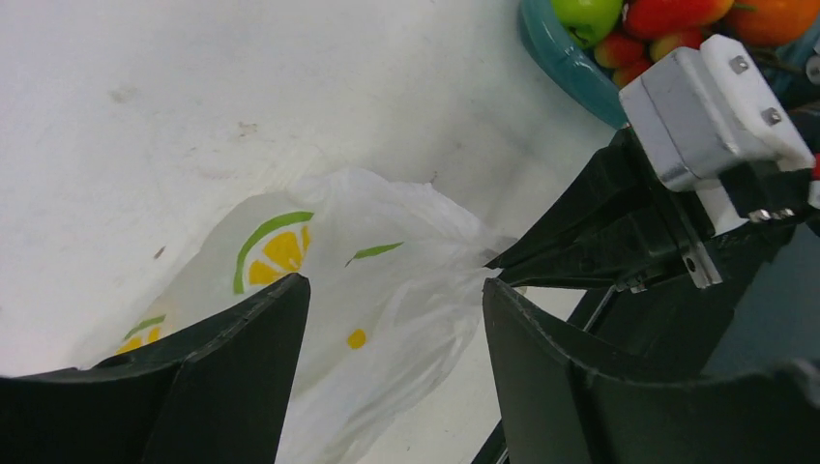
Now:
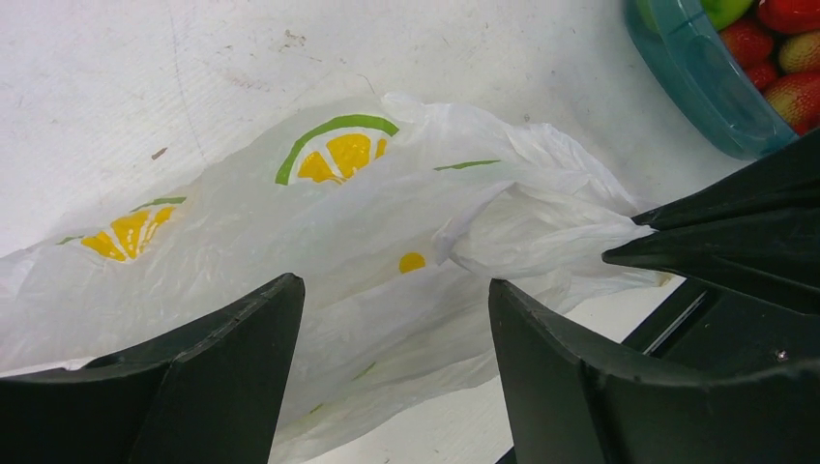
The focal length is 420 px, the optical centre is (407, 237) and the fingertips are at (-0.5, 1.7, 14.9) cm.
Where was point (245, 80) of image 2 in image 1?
[215, 173]
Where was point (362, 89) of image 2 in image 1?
[314, 156]
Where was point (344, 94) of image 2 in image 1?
[300, 165]
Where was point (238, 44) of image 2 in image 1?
[201, 144]
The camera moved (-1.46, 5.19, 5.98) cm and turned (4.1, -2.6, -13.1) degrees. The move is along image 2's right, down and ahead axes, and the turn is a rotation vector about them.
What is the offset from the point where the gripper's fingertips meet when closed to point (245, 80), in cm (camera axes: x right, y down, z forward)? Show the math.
Match in image 1: (215, 173)
Lens distortion: small
Without the rotation = (215, 173) rotated by (-4.1, 2.6, 13.1) degrees = (255, 166)
Parallax in y = 166 − 80 = 86 px
Pixels from centre = 166 − 237 = -71 px
Depth = (focal length × move down − pixels from centre × move ahead) / parallax = (420 × 5.19 − (-71) × 5.98) / 86 = (2179.8 − (-424.58)) / 86 = 2604.38 / 86 = 30.3 cm
Right of the camera ≈ -11.8 cm
Down from the camera ≈ -11.4 cm
From the fingertips = (right, down, depth) − fingertips = (-11.8, -11.4, 30.3) − (-0.5, 1.7, 14.9) = (-11.3, -13.1, 15.4) cm
Between the fingers? no
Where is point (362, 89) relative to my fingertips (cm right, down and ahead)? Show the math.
Match in image 1: (314, 156)
Lens distortion: small
Without the rotation = (314, 156) rotated by (-4.1, 2.6, 13.1) degrees = (352, 171)
Parallax in y = 171 − 89 = 82 px
Pixels from centre = 171 − 237 = -66 px
Depth = (focal length × move down − pixels from centre × move ahead) / parallax = (420 × 5.19 − (-66) × 5.98) / 82 = (2179.8 − (-394.68)) / 82 = 2574.48 / 82 = 31.4 cm
Right of the camera = (x − centre x) × depth / focal length = (362 − 407) × 31.4 / 420 = -3.4 cm
Down from the camera = (y − centre y) × depth / focal length = (89 − 237) × 31.4 / 420 = -11.1 cm
From the fingertips = (right, down, depth) − fingertips = (-3.4, -11.1, 31.4) − (-0.5, 1.7, 14.9) = (-2.9, -12.8, 16.5) cm
Between the fingers? no
